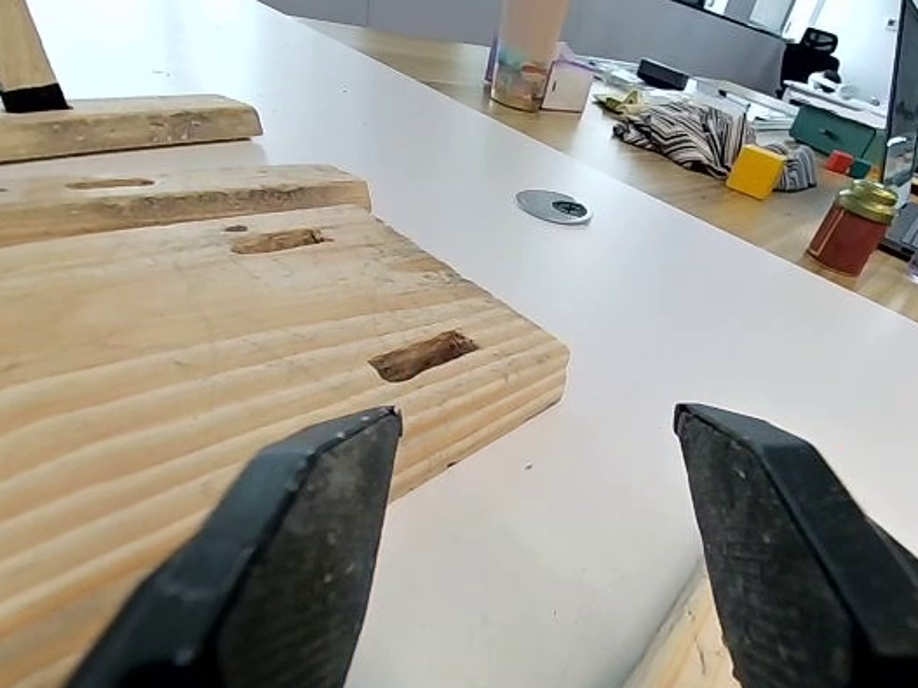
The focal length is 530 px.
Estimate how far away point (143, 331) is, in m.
0.157
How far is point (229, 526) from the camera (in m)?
0.061
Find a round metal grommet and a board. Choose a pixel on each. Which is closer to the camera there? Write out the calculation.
Round metal grommet: pixel (556, 208), depth ≈ 40.6 cm
Board: pixel (138, 359), depth ≈ 14.7 cm
Comparison: 14.7 < 40.6
Answer: board
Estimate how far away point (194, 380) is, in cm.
14.6
